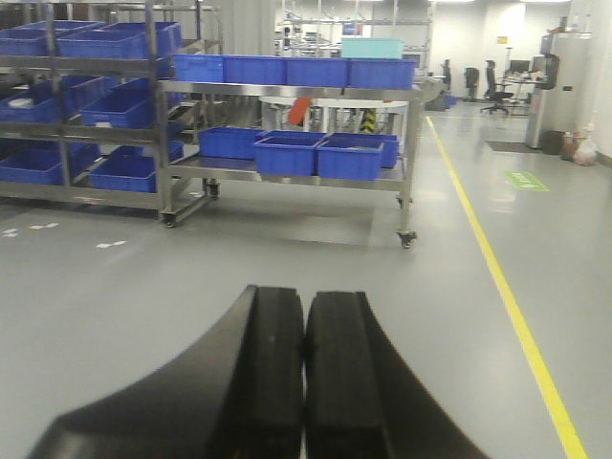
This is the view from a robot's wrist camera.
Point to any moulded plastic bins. [319, 155]
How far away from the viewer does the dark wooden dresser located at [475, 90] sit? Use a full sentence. I can't answer that: there isn't a dark wooden dresser in the photo.
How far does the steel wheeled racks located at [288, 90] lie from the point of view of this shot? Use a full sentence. The z-distance from the camera to the steel wheeled racks located at [288, 90] is 8.1 ft.
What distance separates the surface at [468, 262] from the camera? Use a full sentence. Measured from the camera, the surface at [468, 262] is 7.9 ft away.
